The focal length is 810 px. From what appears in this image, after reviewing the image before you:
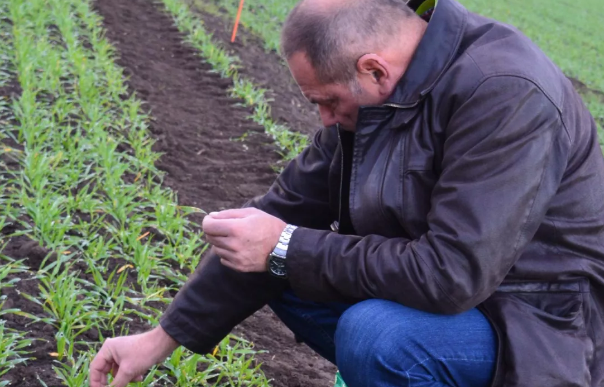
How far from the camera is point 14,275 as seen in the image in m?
2.90

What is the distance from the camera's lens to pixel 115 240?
340 centimetres

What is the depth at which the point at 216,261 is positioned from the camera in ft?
7.58

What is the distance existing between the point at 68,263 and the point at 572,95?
1.86 m

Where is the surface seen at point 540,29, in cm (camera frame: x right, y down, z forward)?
(482, -331, 1643)

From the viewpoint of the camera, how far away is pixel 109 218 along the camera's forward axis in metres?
3.62

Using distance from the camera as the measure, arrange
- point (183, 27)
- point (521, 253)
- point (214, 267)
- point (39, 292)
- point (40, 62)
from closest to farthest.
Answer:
1. point (521, 253)
2. point (214, 267)
3. point (39, 292)
4. point (40, 62)
5. point (183, 27)

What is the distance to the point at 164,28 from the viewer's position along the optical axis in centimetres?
801

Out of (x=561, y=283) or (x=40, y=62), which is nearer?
(x=561, y=283)

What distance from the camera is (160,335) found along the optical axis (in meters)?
2.27

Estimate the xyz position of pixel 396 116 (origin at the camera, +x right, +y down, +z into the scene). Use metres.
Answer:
(0.24, -0.19, 2.04)

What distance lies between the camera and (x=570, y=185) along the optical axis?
1994 millimetres

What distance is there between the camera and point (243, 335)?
304 centimetres

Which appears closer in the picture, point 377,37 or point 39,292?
point 377,37

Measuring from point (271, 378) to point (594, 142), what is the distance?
135 centimetres

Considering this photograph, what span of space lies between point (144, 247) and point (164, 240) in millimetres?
341

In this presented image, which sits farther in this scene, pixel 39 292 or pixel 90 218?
pixel 90 218

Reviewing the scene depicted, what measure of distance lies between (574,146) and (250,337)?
1531 millimetres

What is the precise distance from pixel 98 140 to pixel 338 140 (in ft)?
7.75

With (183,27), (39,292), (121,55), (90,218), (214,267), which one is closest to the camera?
(214,267)

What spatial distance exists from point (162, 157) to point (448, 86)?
118 inches

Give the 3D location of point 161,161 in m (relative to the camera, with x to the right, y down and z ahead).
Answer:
(-0.81, -0.18, 4.63)

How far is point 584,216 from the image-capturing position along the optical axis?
2023 mm
